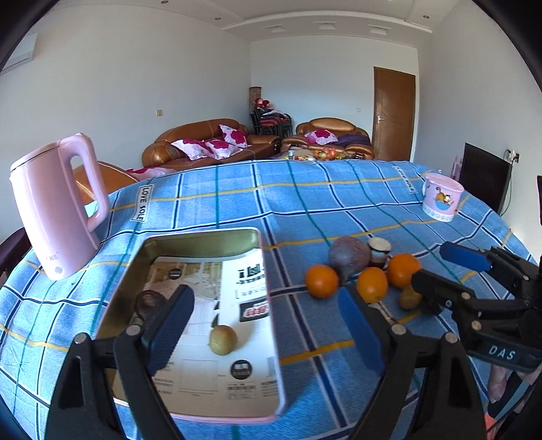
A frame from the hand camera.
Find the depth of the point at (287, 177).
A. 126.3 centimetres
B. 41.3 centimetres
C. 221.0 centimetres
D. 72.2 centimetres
B.
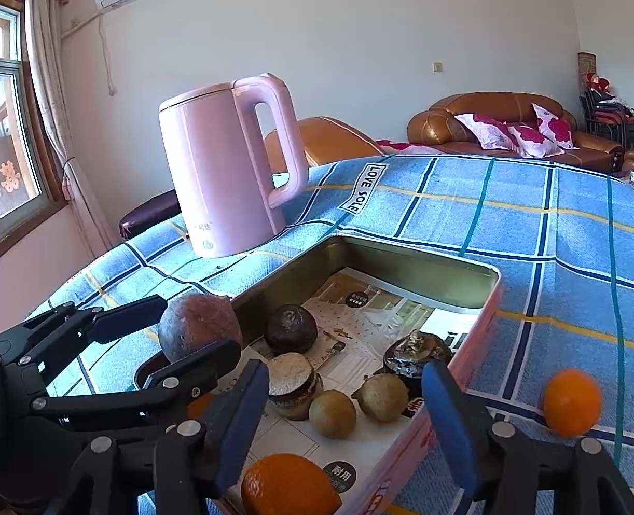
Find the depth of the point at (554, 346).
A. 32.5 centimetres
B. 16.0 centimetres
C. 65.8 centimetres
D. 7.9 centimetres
B.
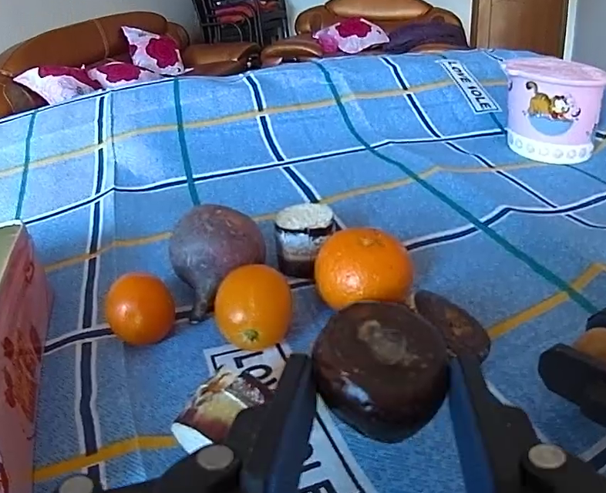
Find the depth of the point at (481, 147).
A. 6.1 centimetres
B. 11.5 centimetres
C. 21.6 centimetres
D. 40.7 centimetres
D.
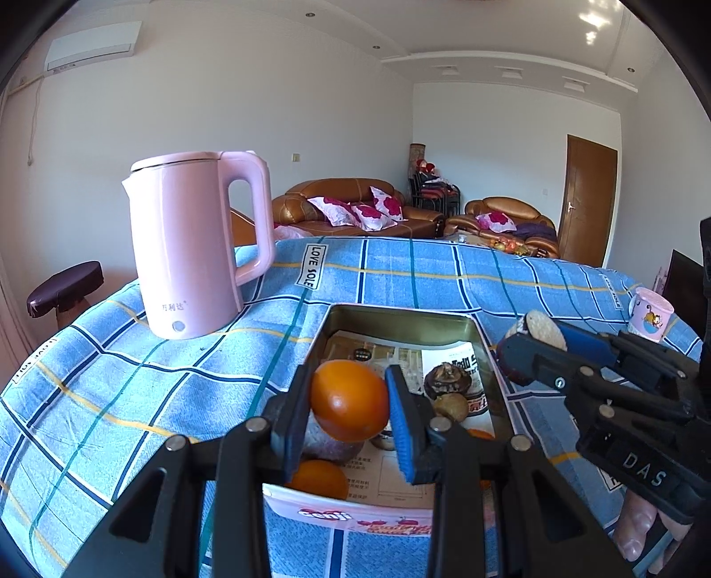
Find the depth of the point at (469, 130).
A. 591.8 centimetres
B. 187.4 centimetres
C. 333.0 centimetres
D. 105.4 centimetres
C.
